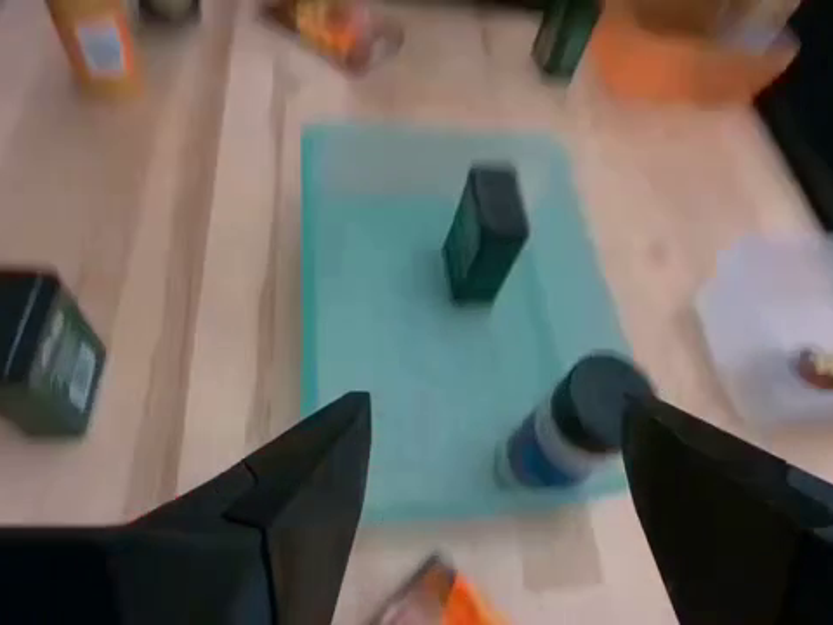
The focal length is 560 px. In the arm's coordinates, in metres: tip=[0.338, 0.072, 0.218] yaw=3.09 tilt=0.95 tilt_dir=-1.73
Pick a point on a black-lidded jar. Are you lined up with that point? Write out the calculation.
Black-lidded jar: pixel (564, 440)
Spot straight below the gripper: (402, 581)
Gap right in the image: about 0.066 m
Gap up in the image: about 0.049 m
Image right, in the arm's axes = (cos(yaw), sin(yaw)) = (cos(3.09), sin(3.09)) = (-0.999, 0.052)
Image up, in the arm's axes = (-sin(yaw), cos(yaw)) = (-0.052, -0.999)
Move = gap right * image right + gap up * image up = 0.066 * (-0.999, 0.052) + 0.049 * (-0.052, -0.999) = (-0.068, -0.046) m
New position = tip + move = (0.338, 0.072) + (-0.068, -0.046) = (0.270, 0.026) m
Length of the move = sqrt((-0.068)^2 + (-0.046)^2) = 0.082 m
Lined up (within 0.02 m)? 0.082 >= 0.02, so no
